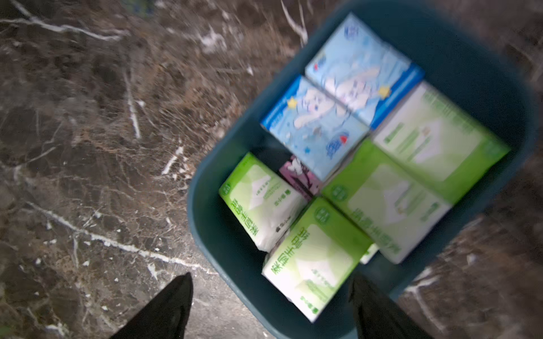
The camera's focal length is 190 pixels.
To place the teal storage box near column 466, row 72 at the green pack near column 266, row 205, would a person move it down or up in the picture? down
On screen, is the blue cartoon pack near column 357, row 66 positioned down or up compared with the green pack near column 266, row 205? up
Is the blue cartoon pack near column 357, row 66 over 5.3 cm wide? yep
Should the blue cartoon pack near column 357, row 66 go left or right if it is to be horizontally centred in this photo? left
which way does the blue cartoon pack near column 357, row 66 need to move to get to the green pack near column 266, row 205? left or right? left
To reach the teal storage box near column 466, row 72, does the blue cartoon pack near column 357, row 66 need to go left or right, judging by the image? right
